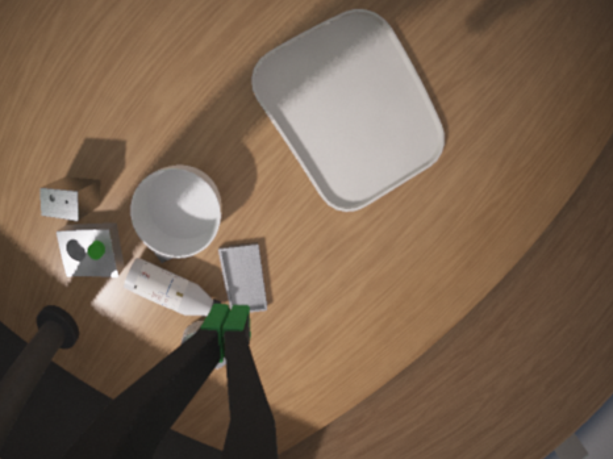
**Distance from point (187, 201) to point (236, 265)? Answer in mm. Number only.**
114

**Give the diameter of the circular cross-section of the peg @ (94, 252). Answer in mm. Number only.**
25

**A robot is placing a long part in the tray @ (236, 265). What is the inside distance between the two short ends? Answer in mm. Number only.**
103

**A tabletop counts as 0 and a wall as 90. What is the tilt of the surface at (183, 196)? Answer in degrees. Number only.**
0

